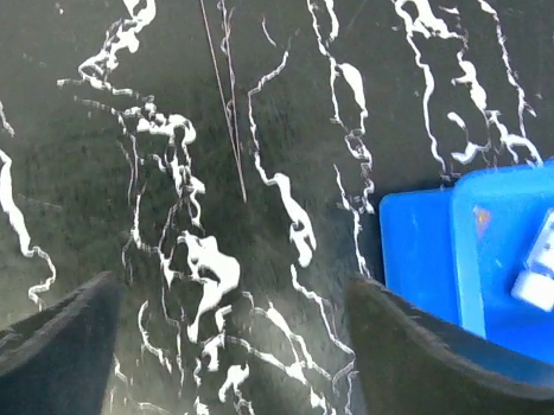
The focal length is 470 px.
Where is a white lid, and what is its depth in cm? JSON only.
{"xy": [536, 289], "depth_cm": 25.2}
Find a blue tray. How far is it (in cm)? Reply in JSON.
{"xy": [457, 244], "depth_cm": 18.0}
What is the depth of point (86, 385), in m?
0.114
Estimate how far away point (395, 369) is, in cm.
10.3
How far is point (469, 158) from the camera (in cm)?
27.1
